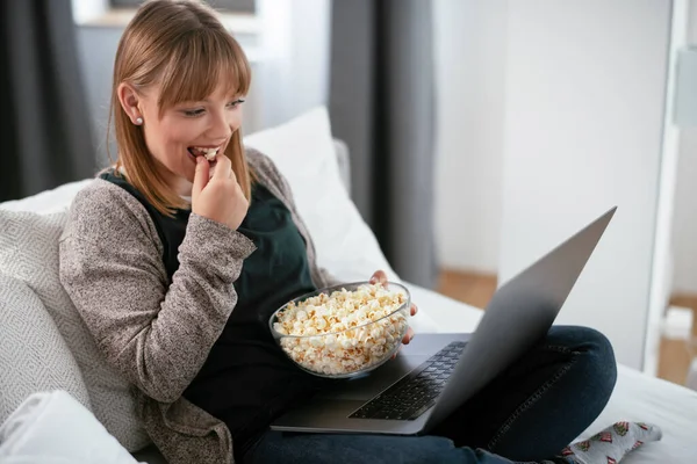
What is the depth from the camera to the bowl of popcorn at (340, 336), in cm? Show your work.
Edge pixels: (278, 345), (412, 306)
Actual size across the line of sight ≈ 20.4 cm
Apparent size = √((412 − 278)² + (345 − 306)²) = 140 px
Focal length ≈ 770 px
Distance = focal length × actual size / apparent size = 770 × 20.4 / 140 = 112.2 cm
